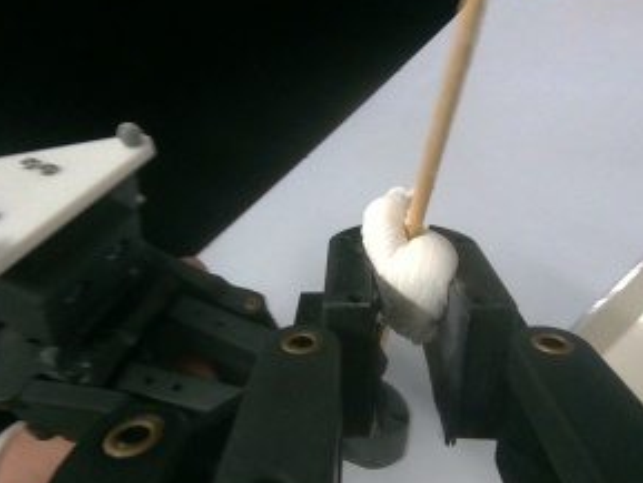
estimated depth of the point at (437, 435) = 21.6 cm.
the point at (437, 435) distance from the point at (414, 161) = 20.4 cm.
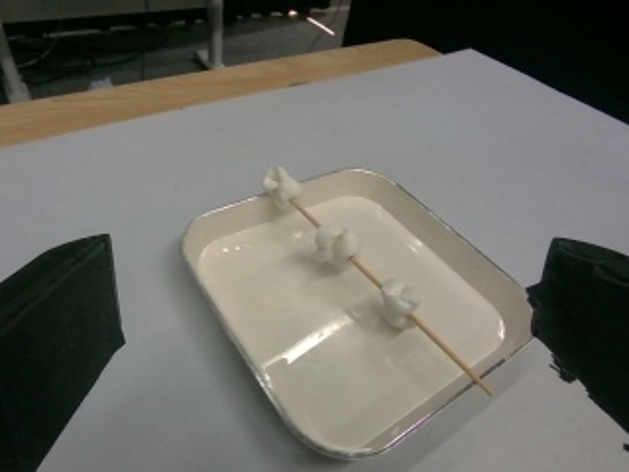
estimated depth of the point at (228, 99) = 36.8 cm.
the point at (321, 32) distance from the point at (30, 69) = 141.4 cm.
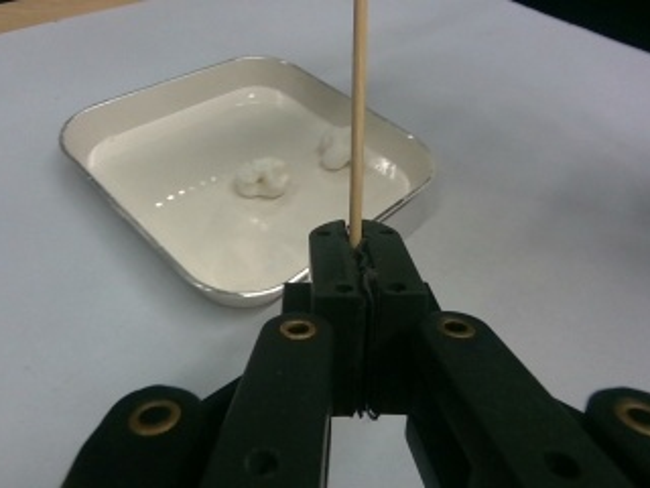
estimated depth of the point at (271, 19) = 36.5 cm.
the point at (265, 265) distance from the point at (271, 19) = 26.2 cm.
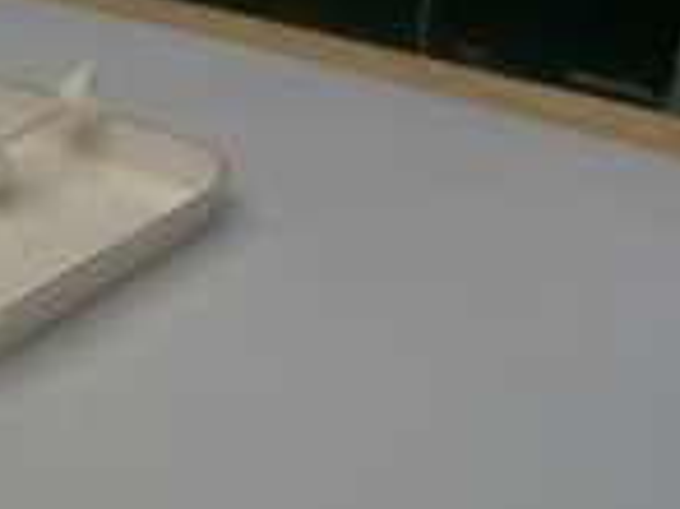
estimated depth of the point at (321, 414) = 26.6 cm.
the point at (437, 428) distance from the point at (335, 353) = 4.1 cm.
